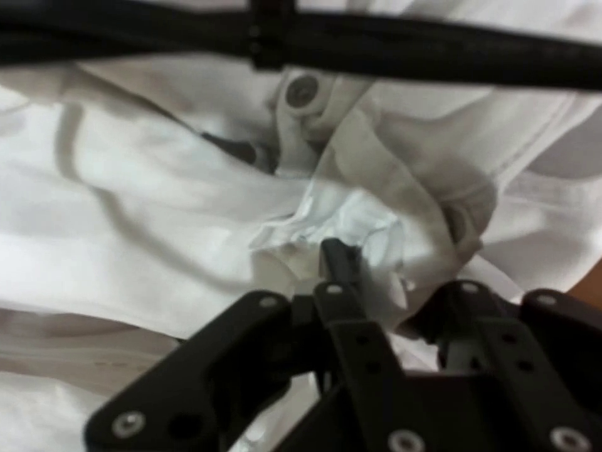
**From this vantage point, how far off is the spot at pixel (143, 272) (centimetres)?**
Around 17.4 centimetres

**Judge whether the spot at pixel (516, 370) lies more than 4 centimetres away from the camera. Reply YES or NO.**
YES

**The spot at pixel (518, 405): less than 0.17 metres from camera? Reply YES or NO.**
YES

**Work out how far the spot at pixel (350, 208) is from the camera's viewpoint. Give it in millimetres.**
Around 147 millimetres

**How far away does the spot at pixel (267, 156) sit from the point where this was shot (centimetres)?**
Around 16.2 centimetres

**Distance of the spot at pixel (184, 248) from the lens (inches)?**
Around 6.8 inches

